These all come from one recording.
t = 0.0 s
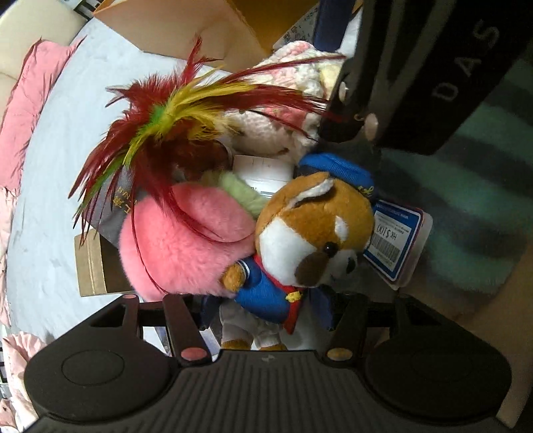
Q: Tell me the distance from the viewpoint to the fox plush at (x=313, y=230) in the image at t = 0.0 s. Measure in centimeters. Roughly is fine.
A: Roughly 12 cm.
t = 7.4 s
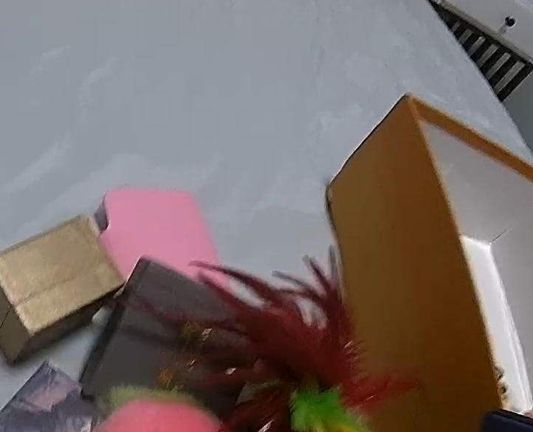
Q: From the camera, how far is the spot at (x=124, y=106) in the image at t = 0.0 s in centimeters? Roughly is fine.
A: Roughly 26 cm.
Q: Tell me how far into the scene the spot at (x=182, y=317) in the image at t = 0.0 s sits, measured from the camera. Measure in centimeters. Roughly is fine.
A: Roughly 8 cm.
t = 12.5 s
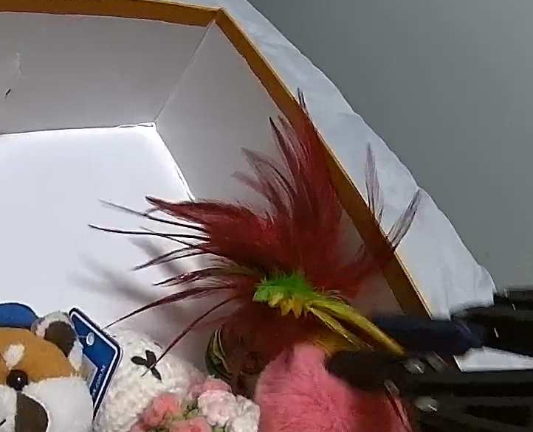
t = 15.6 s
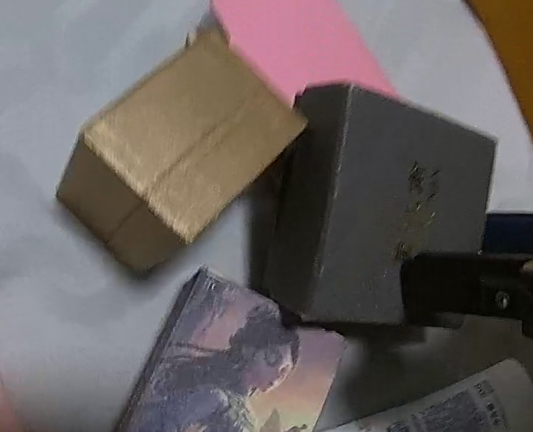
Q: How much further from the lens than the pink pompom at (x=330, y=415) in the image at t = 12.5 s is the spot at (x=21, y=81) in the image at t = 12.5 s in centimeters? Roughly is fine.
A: Roughly 7 cm.
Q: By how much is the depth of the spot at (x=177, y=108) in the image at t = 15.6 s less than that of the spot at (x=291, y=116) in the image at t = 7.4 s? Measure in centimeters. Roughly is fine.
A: 34 cm.
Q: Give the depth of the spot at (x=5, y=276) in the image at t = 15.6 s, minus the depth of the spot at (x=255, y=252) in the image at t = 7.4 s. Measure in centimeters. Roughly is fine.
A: -21 cm.
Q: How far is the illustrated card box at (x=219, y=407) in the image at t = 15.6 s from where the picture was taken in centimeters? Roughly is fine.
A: Roughly 14 cm.
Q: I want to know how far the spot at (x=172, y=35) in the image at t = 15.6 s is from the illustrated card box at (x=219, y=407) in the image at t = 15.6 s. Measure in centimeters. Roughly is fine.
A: Roughly 14 cm.
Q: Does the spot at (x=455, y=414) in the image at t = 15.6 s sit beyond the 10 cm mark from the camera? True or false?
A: True.
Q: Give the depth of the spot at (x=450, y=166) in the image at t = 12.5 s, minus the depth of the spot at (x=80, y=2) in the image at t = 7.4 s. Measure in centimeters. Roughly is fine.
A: 70 cm.
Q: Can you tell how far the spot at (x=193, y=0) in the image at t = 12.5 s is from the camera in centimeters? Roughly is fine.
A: Roughly 58 cm.
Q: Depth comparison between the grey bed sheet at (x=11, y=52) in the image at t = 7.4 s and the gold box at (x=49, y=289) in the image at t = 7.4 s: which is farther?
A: The grey bed sheet.
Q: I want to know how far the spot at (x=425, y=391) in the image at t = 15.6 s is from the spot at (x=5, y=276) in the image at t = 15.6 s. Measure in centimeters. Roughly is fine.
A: Roughly 15 cm.
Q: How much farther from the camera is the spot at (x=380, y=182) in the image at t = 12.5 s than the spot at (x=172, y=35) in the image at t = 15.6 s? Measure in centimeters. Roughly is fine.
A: 34 cm.
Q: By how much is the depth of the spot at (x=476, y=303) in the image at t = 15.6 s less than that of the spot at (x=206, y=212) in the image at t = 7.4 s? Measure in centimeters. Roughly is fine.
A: 22 cm.
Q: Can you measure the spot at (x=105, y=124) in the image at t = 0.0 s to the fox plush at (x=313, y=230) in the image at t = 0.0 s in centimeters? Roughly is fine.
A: Roughly 34 cm.
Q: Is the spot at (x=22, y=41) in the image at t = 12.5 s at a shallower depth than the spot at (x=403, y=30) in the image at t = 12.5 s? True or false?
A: True.
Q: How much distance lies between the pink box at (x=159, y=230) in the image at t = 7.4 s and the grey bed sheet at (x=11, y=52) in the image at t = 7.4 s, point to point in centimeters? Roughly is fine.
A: Roughly 18 cm.
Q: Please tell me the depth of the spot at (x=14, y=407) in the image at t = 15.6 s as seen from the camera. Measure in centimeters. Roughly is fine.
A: Roughly 14 cm.
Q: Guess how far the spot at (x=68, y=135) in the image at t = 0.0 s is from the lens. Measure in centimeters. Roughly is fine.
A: Roughly 34 cm.
